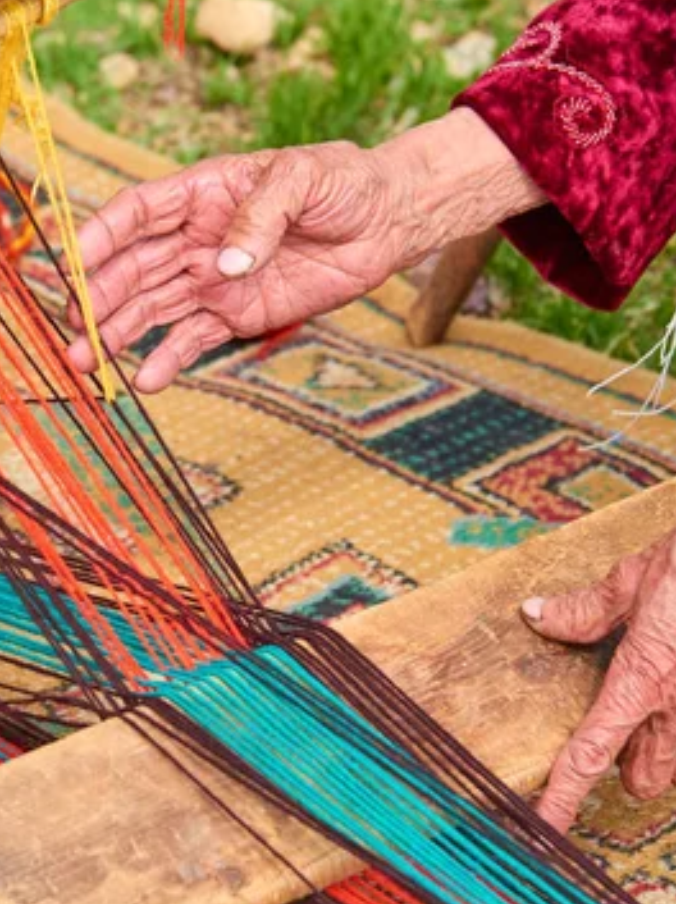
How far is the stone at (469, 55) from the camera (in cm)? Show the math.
Edges: (446, 72), (494, 36)
Actual span ≈ 11.4 cm
Span in pixels = √((494 − 446)² + (72 − 36)²) = 60 px
Focal length ≈ 2110 px
Depth = focal length × actual span / span in pixels = 2110 × 11.4 / 60 = 400.9 cm
